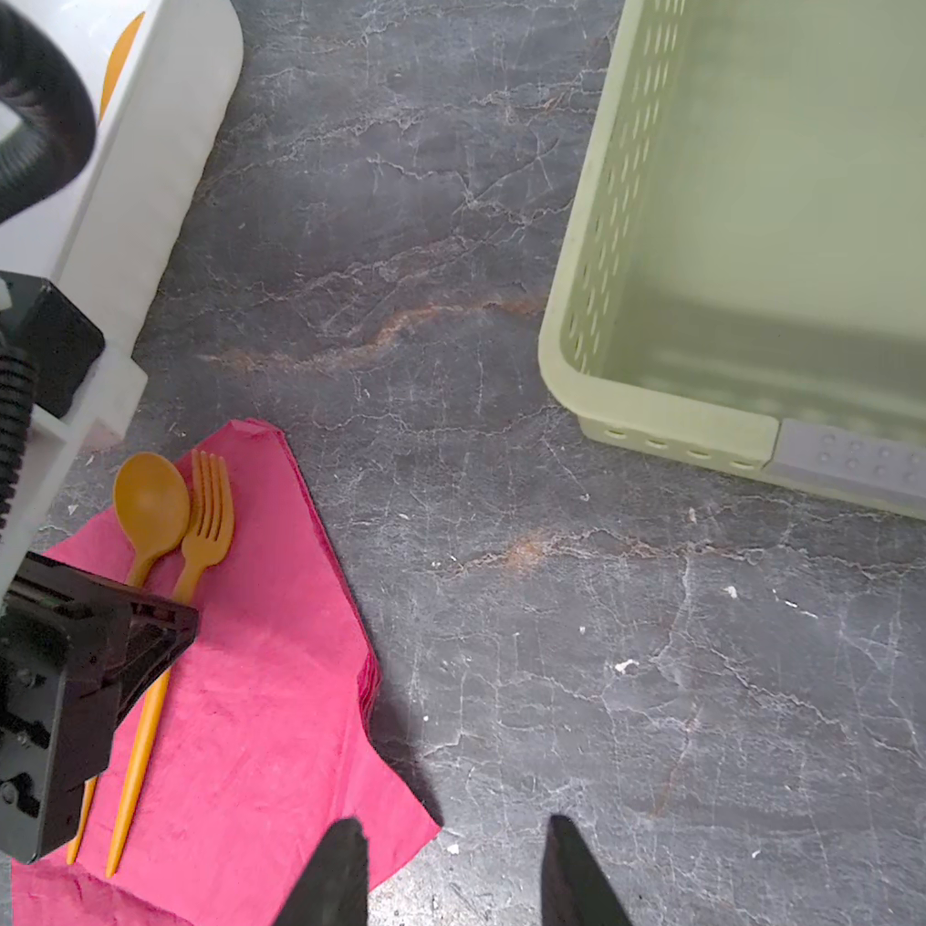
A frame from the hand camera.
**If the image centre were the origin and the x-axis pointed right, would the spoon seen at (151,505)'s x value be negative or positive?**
negative

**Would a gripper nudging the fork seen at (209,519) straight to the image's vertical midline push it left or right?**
right

